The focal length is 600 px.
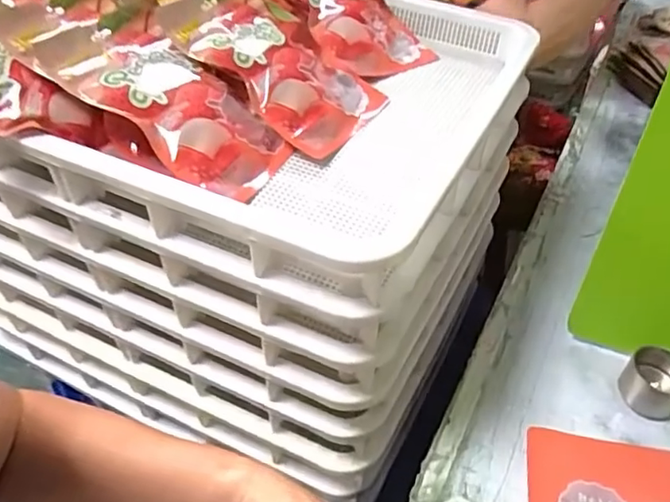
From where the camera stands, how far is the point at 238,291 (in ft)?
1.85

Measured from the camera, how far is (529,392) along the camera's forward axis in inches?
25.26

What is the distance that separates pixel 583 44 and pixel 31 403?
1148 millimetres

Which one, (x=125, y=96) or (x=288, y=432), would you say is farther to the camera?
(x=288, y=432)

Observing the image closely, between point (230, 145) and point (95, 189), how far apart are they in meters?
0.13

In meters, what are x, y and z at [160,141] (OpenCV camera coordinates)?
(-0.150, -0.094, 0.524)

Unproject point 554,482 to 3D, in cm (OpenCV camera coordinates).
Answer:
(20.5, 21.7, 55.2)

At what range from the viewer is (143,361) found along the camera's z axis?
2.378 ft

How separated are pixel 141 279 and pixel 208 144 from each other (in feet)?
0.49

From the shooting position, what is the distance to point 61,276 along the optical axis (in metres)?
0.66

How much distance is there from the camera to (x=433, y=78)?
71.4cm

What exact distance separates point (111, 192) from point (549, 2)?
0.63 metres

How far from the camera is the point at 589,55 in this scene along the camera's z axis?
3.856 ft

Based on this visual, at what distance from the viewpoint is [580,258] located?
792mm

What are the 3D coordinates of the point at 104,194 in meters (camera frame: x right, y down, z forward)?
(-0.213, -0.053, 0.565)

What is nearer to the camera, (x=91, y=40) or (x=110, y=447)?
(x=110, y=447)

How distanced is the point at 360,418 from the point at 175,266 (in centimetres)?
23.4

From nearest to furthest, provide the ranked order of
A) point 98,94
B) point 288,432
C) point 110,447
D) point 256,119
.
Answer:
point 110,447, point 98,94, point 256,119, point 288,432

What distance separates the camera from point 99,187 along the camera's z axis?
557mm

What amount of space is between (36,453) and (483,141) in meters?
0.46

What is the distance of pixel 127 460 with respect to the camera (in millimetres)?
411

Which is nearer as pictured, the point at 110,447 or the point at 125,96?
the point at 110,447

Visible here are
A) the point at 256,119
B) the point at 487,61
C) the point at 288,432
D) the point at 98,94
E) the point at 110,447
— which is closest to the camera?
the point at 110,447
